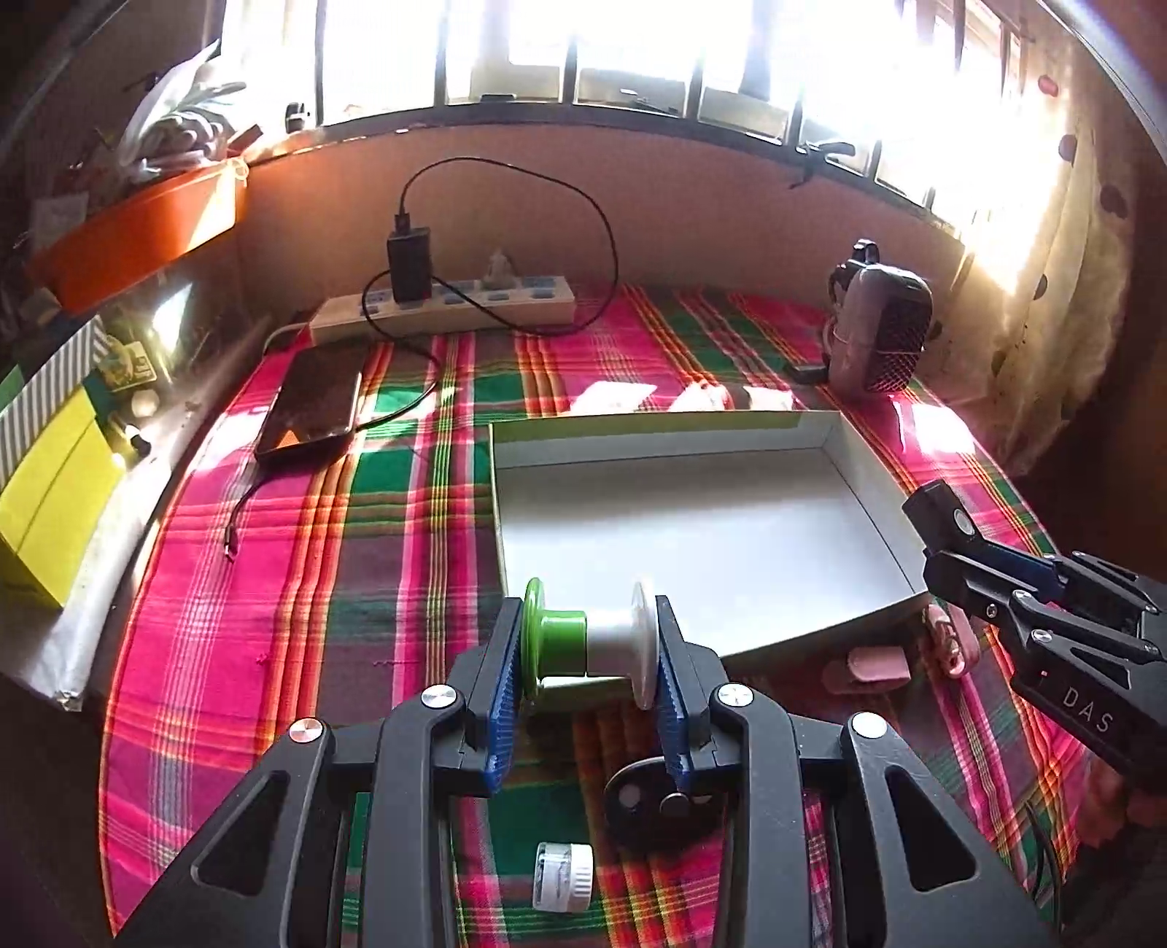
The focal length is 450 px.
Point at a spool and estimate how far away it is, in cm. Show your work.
Pixel: (573, 643)
Edges: (520, 642), (658, 644)
Span in pixels = √((658 − 520)² + (644 − 642)²) = 138 px
Physical span ≈ 3.1 cm
Distance from the camera = focal length × physical span / span in pixels = 450 × 3.1 / 138 = 10.1 cm
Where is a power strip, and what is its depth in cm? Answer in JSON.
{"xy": [545, 301], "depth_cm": 38.7}
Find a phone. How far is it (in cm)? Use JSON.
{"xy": [310, 423], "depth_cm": 26.2}
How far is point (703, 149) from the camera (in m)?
0.387
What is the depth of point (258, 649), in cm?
16.8
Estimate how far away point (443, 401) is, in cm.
30.7
